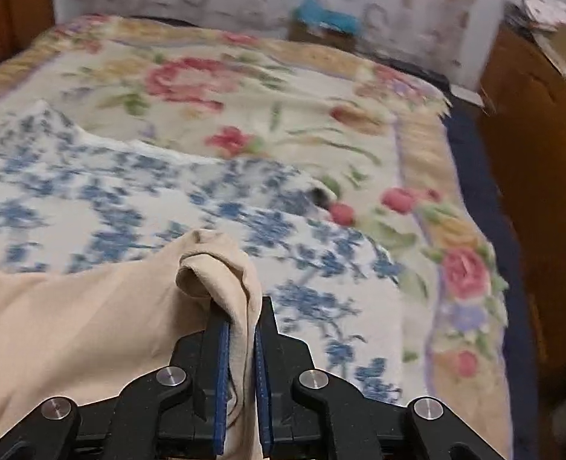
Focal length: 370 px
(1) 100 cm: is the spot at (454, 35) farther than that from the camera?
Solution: yes
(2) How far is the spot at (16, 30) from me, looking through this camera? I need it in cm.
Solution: About 92.5 cm.
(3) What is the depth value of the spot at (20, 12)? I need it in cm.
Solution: It's about 91.6 cm away.
